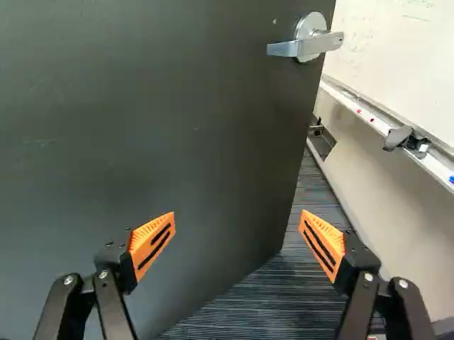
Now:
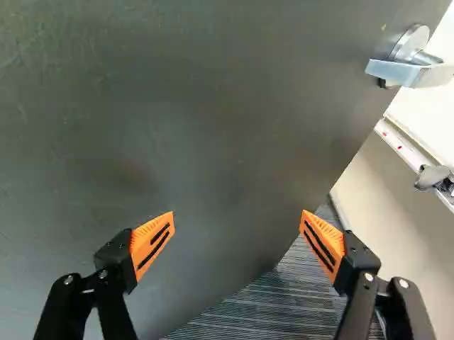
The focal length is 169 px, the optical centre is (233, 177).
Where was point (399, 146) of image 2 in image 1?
[371, 119]
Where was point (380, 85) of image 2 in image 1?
[298, 63]
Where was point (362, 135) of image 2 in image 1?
[306, 105]
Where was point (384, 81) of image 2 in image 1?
[297, 58]
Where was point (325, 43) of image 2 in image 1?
[229, 39]
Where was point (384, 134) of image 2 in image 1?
[358, 111]
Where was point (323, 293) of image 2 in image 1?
hidden
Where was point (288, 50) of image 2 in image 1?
[202, 47]
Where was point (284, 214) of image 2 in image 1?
[260, 184]
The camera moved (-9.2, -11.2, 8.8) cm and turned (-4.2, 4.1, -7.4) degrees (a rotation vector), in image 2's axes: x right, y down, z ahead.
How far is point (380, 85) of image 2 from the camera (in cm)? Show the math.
In image 1: (298, 63)
Lens distortion: small
Corrected for the turn = (298, 63) rotated by (4.2, -4.1, 7.4) degrees = (303, 57)
Parallax in x = 303 - 380 = -77 px
Pixels from centre = 303 - 233 = 70 px
Depth = (focal length · move right - pixels from centre · move ahead) / parallax = (169 · (-9.2) - 70 · 8.8) / (-77) = (-1554.8 - 616) / (-77) = -2170.8 / (-77) = 28.2 cm
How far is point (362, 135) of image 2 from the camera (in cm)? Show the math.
In image 1: (306, 105)
Lens distortion: small
Corrected for the turn = (306, 105) rotated by (4.2, -4.1, 7.4) degrees = (304, 102)
Parallax in x = 304 - 362 = -58 px
Pixels from centre = 304 - 233 = 71 px
Depth = (focal length · move right - pixels from centre · move ahead) / parallax = (169 · (-9.2) - 71 · 8.8) / (-58) = (-1554.8 - 624.8) / (-58) = -2179.6 / (-58) = 37.6 cm
